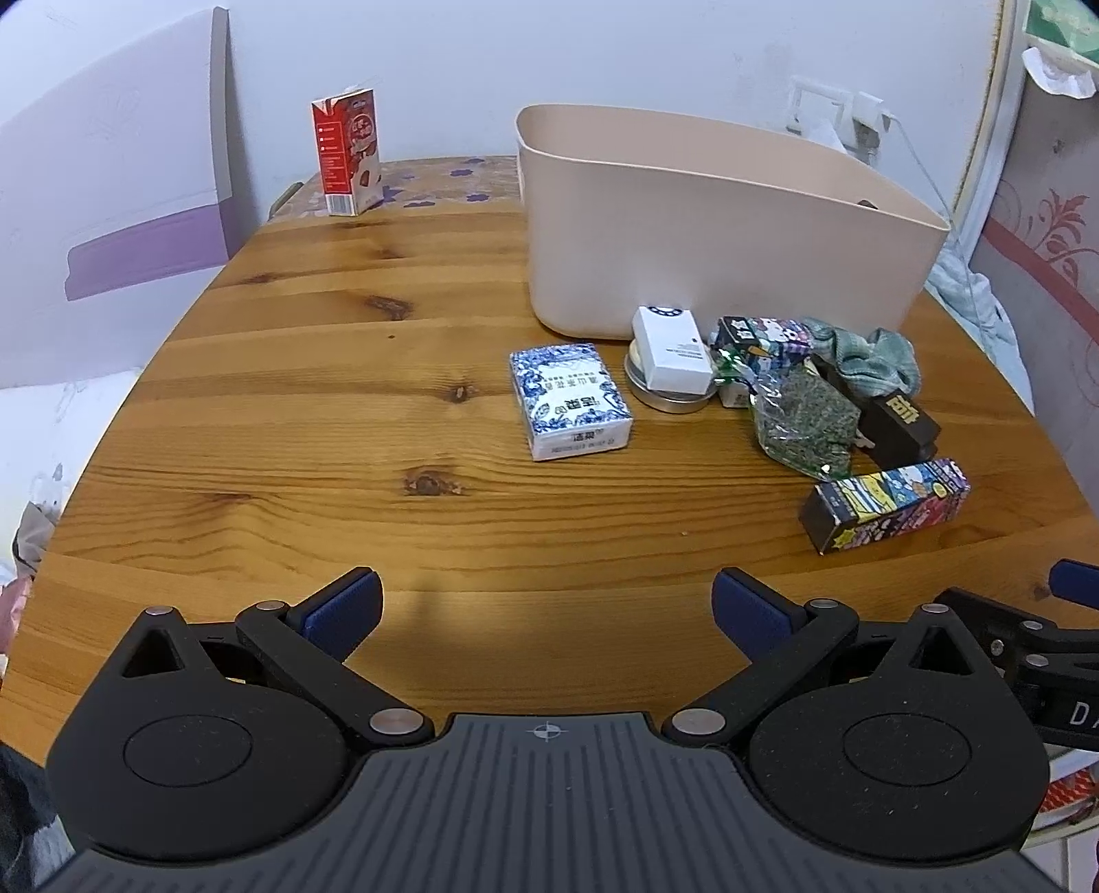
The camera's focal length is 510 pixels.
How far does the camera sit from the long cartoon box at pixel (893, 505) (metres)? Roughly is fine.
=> 0.20 metres.
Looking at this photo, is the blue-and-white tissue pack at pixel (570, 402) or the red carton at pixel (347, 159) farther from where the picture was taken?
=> That's the red carton.
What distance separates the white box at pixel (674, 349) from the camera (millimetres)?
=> That's 250 millimetres.
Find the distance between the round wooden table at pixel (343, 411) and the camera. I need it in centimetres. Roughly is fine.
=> About 26 centimetres.
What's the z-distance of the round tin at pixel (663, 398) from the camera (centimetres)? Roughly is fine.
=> 26 centimetres from the camera.
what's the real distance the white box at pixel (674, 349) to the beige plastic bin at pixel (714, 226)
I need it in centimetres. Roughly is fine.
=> It comes to 7 centimetres.
